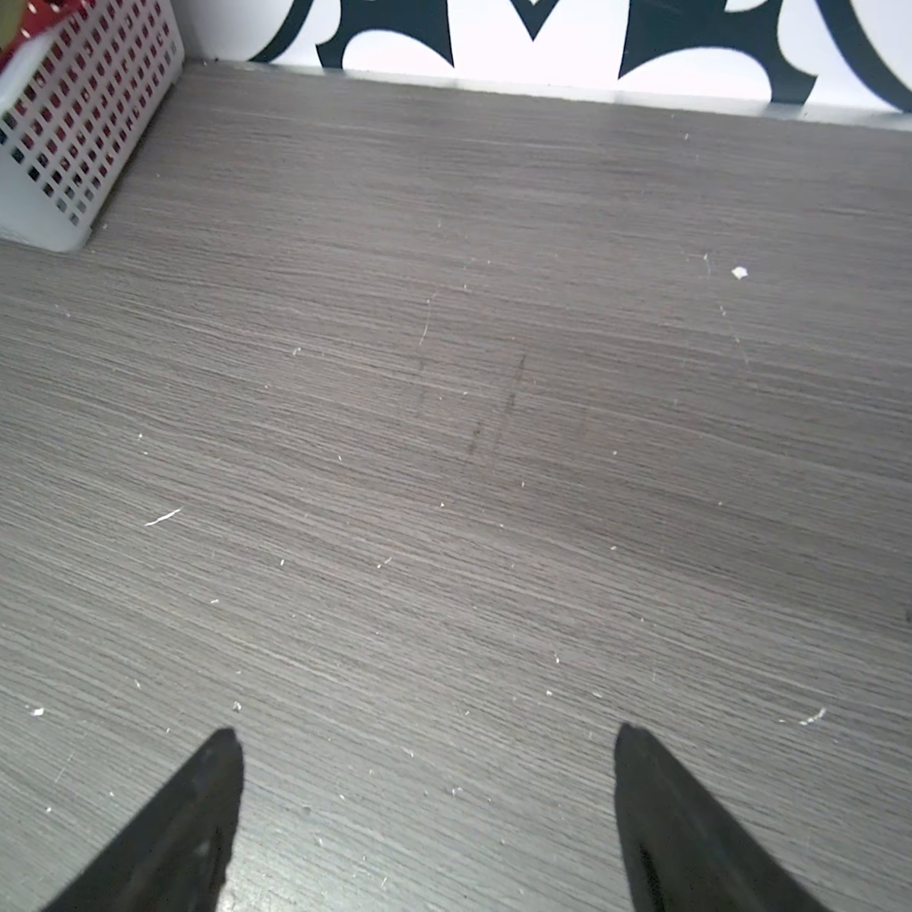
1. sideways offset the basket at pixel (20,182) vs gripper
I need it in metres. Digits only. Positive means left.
+0.248
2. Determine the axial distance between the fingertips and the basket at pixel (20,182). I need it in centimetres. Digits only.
29.3
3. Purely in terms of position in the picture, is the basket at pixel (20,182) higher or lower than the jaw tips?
higher
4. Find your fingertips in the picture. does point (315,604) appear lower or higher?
higher
